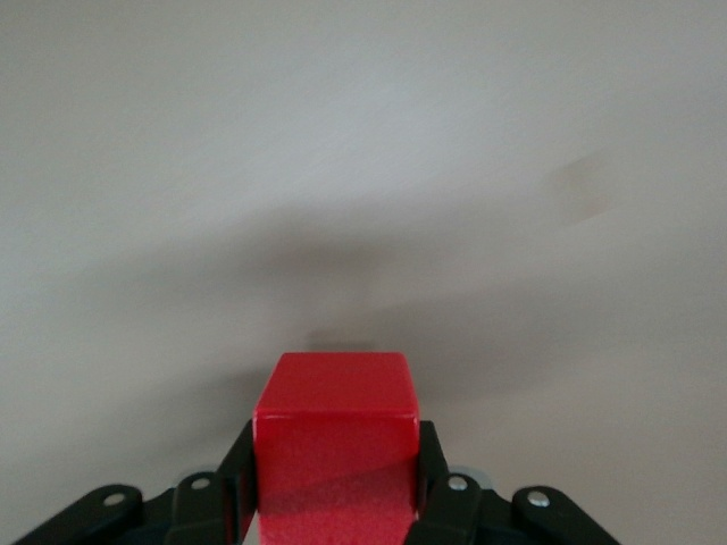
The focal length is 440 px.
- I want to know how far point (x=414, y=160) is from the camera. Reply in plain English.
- 216 millimetres.
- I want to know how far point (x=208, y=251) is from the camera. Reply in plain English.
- 217 millimetres.
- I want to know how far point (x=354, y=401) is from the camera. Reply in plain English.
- 135 millimetres.
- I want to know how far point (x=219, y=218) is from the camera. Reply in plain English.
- 214 millimetres.
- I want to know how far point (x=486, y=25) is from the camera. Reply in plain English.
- 209 millimetres.
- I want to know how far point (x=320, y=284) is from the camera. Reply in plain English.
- 223 millimetres.
